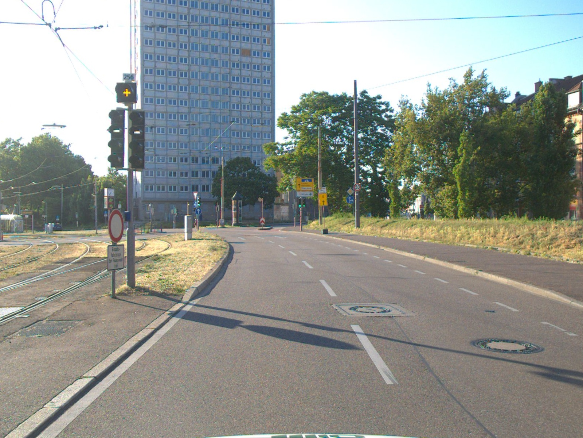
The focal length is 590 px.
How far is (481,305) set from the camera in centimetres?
1058

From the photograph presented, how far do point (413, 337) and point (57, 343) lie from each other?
4465 millimetres

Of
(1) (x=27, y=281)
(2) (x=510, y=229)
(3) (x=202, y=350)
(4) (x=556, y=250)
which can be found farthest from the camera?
(2) (x=510, y=229)

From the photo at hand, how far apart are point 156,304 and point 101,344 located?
3220mm

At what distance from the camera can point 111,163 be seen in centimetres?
1114

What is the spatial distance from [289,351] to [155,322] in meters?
2.54

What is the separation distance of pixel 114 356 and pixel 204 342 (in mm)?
1245

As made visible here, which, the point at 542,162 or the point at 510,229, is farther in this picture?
the point at 542,162

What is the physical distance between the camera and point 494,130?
43385 mm

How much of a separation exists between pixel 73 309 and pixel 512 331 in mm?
6860

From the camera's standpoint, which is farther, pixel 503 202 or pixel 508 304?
pixel 503 202

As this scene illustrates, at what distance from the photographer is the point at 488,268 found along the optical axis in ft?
54.0

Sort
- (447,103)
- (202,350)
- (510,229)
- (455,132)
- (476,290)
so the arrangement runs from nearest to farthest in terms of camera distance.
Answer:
(202,350) < (476,290) < (510,229) < (455,132) < (447,103)

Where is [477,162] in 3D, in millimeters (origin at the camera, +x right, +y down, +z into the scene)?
(14803, -4317, 47005)

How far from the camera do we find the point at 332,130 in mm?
77975

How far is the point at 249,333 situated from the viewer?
7.93 meters

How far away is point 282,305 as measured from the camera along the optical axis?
10365 millimetres

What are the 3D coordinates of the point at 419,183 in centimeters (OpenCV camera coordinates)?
(1120, -295, 5159)

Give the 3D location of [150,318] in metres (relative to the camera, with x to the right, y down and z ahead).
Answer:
(-2.17, 1.45, 9.01)

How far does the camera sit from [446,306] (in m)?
10.4

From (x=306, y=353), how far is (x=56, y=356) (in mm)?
2776

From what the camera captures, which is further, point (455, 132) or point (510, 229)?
point (455, 132)

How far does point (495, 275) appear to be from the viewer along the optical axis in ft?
48.5
